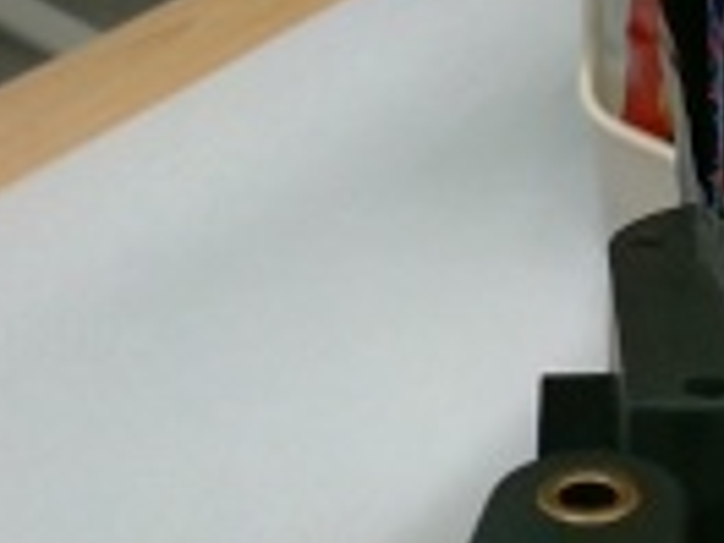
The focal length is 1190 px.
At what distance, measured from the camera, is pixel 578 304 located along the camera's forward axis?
0.32m

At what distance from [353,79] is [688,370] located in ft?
1.07

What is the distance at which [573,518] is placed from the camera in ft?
0.25

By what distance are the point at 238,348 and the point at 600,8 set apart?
0.411ft

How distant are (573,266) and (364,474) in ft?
0.29

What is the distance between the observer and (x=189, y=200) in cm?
36.6

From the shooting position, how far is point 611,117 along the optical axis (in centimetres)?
29.3

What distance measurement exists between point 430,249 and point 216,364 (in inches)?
2.65

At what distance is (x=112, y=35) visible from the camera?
472 mm

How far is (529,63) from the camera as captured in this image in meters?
0.41

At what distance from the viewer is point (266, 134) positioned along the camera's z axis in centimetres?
38.8

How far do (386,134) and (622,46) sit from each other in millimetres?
112

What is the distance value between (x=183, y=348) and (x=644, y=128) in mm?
130

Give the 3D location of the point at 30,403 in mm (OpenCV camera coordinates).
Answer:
(-78, 33, 313)

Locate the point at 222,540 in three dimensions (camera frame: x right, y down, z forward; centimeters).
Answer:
(-3.0, 6.0, 27.4)

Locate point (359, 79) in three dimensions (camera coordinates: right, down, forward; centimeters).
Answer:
(0.1, -6.3, 40.6)

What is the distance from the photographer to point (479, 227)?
13.58 inches

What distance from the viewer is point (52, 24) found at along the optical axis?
5.641 feet
